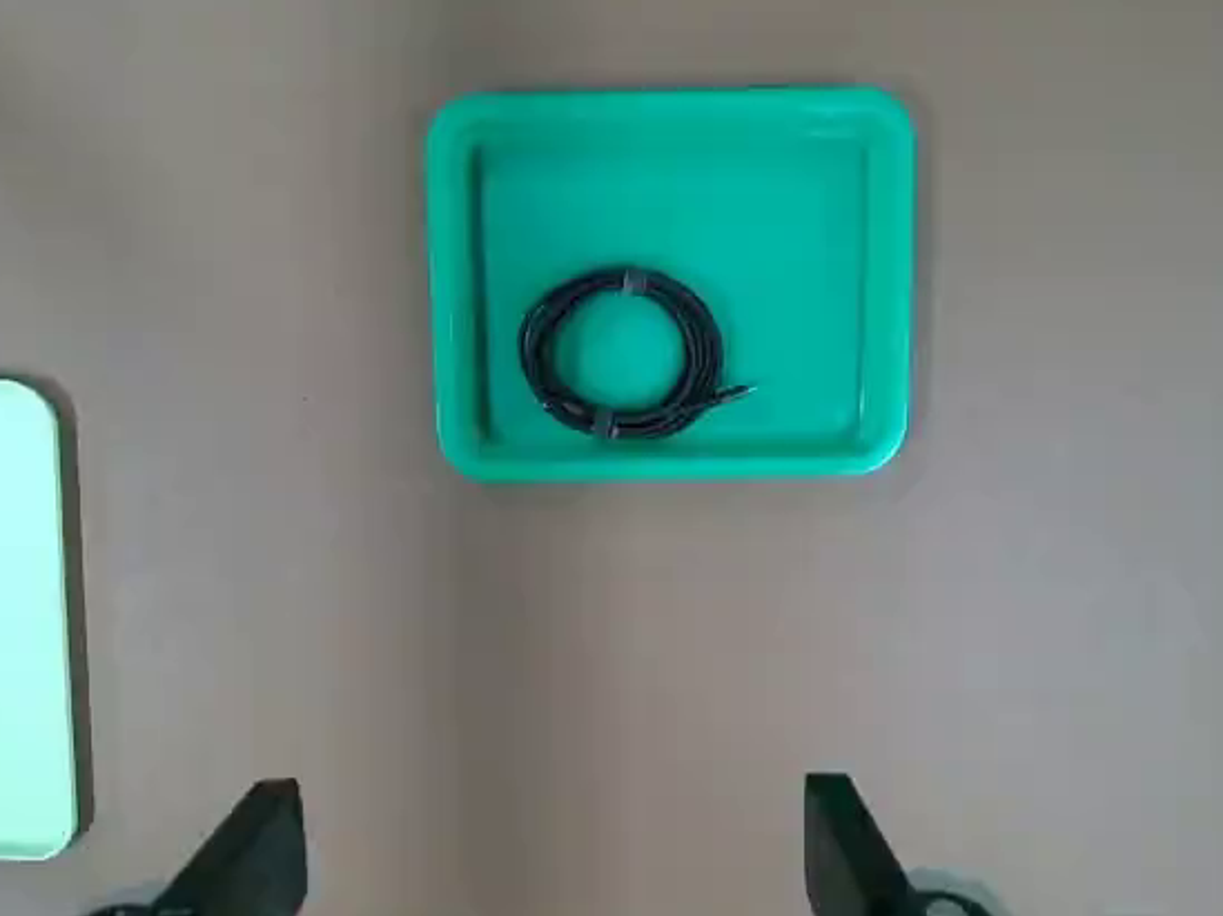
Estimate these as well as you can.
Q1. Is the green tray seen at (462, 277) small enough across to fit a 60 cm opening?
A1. Yes

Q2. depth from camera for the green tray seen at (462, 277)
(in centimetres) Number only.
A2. 60.8

